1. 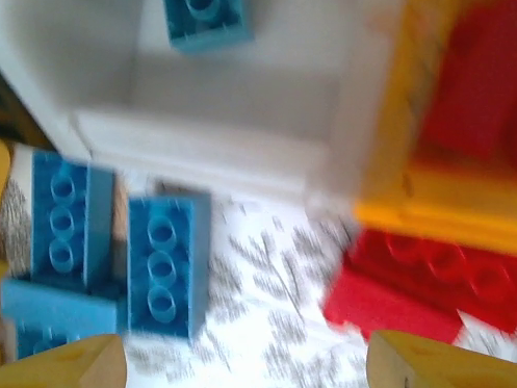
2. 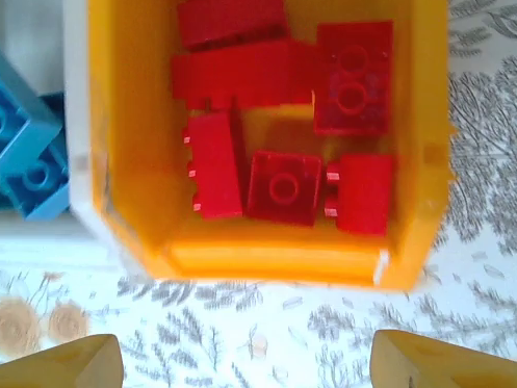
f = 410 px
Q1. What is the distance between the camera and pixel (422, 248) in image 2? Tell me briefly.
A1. It's roughly 14.6cm from the lens.

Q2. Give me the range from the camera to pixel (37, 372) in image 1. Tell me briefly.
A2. Approximately 7.0cm.

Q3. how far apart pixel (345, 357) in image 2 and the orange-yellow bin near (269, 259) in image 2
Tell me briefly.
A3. I'd say 7.9cm.

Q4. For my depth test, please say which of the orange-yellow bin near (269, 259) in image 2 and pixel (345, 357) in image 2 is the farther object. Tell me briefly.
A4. The farther one is pixel (345, 357) in image 2.

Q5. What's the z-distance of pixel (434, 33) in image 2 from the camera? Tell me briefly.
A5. Looks like 12.5cm.

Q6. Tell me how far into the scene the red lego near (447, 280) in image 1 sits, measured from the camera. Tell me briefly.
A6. Depth: 15.0cm.

